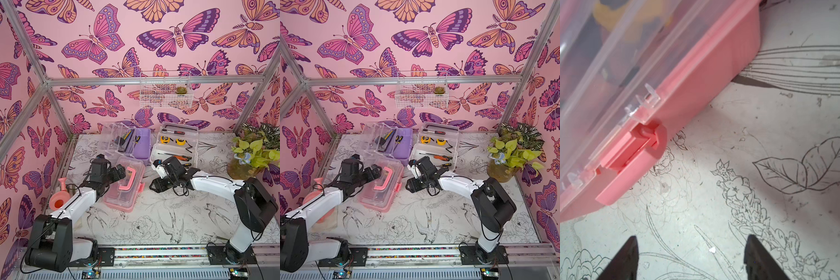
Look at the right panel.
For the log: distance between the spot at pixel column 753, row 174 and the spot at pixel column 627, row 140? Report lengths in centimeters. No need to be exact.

10 centimeters.

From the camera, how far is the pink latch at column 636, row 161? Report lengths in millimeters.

102 millimeters.

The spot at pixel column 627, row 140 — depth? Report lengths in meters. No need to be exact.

0.11 meters.

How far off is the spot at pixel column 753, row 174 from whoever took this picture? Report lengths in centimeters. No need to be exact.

16 centimeters.

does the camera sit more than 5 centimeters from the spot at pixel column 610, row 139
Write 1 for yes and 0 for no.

1

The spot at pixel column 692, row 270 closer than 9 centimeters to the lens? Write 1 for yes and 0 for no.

0

